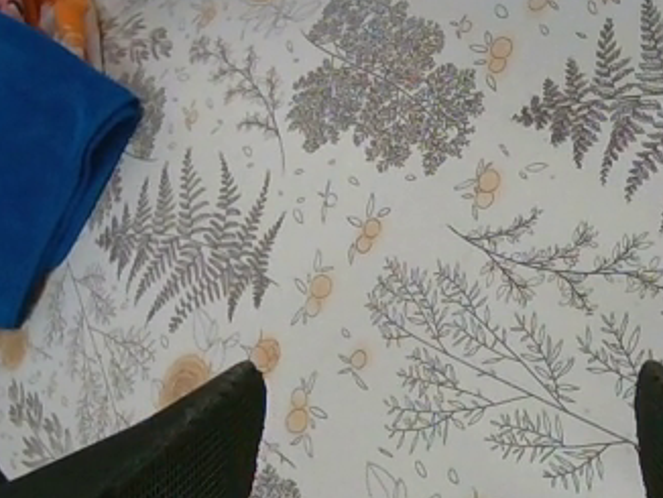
Operator: Estimate depth: the point at 381,210. (Unit: centimeters)
Robot: 35.6
Operator: Figure out whether the point at 326,188 or the point at 548,3 is nearer the camera.
Robot: point at 548,3
Operator: Could you estimate how far the point at 338,450 is from the camera? (Unit: centimeters)
Robot: 33.8
